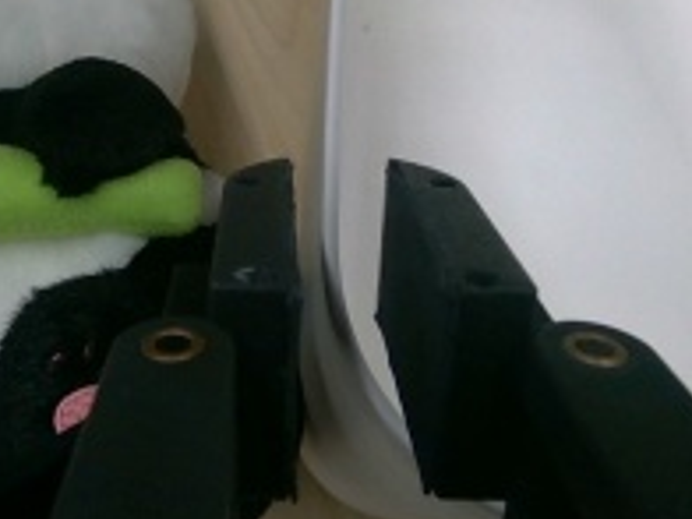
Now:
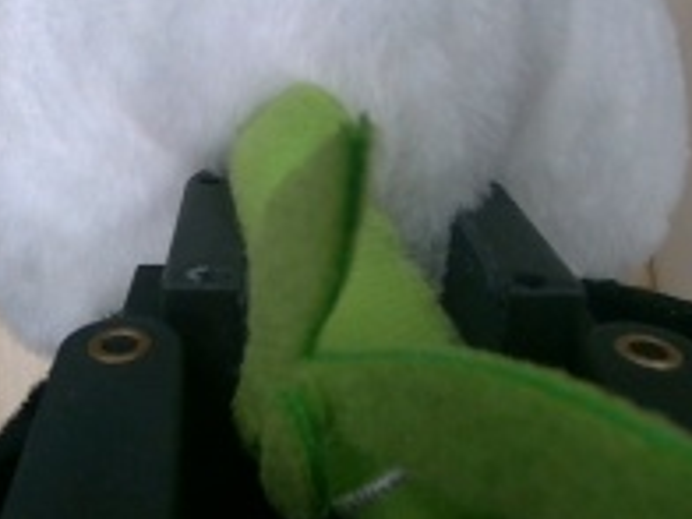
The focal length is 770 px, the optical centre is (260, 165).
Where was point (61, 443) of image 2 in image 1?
on the gripper
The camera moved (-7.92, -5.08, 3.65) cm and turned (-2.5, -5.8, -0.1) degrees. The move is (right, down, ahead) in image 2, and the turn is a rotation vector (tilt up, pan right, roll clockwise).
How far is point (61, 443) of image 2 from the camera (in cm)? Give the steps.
Match in image 1: it moves with the camera, so can't triangulate
Depth by eye: about 5.8 cm
